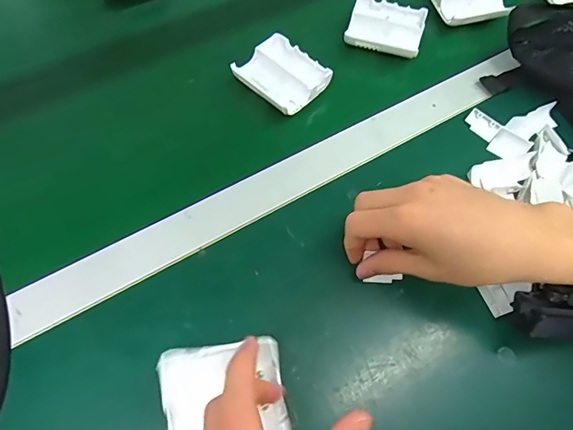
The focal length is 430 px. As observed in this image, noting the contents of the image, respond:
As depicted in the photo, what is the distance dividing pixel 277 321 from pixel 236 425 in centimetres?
12.7

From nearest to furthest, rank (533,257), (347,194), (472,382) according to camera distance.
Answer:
(533,257), (472,382), (347,194)

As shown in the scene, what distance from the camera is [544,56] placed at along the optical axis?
16.30 inches

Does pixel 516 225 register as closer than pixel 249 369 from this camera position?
No

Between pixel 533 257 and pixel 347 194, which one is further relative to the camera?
pixel 347 194

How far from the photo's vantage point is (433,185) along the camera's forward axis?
301 mm

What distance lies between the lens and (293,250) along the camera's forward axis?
14.23 inches

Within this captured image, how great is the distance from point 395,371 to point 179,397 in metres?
0.158

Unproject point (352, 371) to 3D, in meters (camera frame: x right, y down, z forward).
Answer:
(0.049, 0.118, 0.321)

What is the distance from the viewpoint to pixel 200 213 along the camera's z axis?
1.227 ft

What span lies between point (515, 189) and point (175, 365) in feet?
1.061

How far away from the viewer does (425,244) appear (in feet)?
0.952

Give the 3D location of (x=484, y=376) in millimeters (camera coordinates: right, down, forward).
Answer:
(153, 125, 330)

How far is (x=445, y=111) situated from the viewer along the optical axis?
43.2 cm

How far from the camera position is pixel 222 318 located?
333 millimetres

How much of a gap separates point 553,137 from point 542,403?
0.798ft

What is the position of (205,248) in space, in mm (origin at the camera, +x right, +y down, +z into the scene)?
(-68, 29, 360)

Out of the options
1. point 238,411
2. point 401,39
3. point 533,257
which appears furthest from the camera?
point 401,39

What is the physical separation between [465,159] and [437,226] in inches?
6.48

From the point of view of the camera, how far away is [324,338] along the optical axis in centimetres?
33.1

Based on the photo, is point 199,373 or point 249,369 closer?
point 249,369

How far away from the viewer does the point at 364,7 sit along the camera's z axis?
18.53 inches

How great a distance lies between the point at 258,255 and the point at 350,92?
22.5 cm
